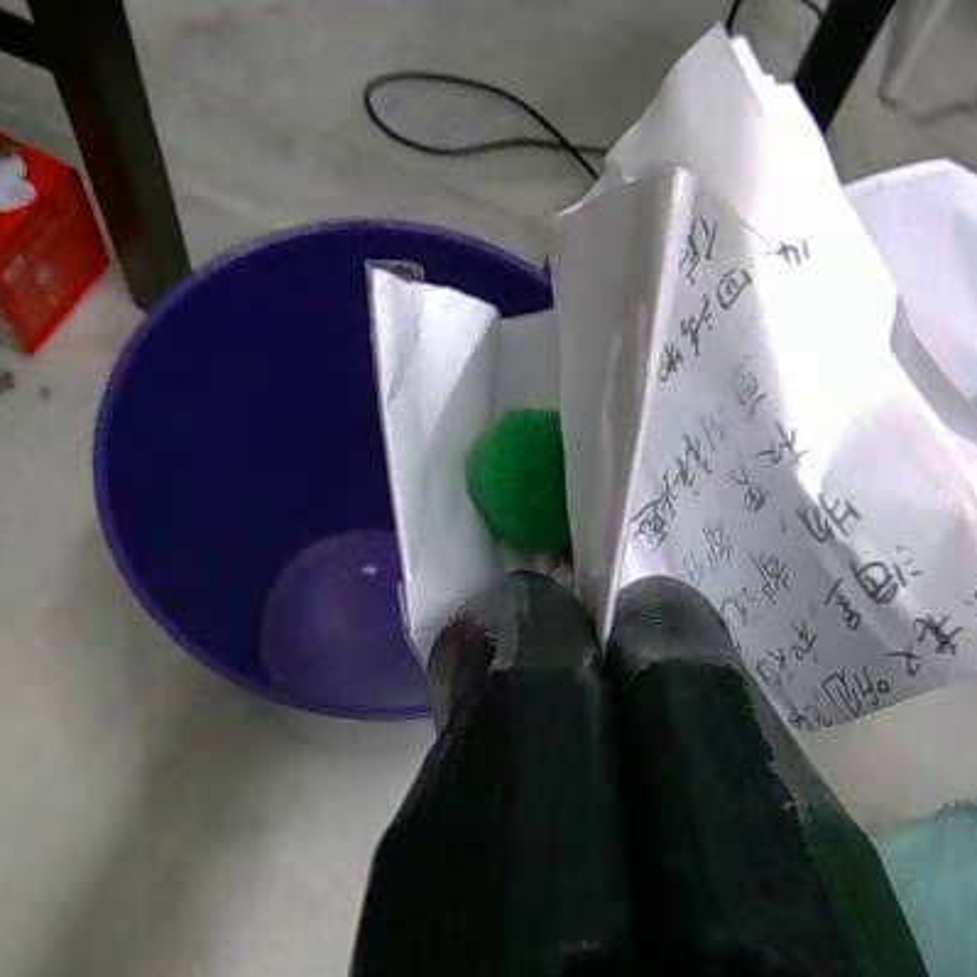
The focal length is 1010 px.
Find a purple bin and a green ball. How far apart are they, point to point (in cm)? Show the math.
Purple bin: pixel (299, 561), depth ≈ 77.5 cm
Green ball: pixel (517, 459), depth ≈ 12.1 cm
Difference in the image plane ≈ 15.5 cm
Depth difference = 77.5 − 12.1 = 65.4 cm
Straight-line distance = √(difference in the image plane² + depth difference²) = √(15.5² + 65.4²) = 67.2 cm
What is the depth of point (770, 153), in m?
0.107
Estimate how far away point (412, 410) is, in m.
0.125
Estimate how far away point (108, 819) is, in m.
0.720
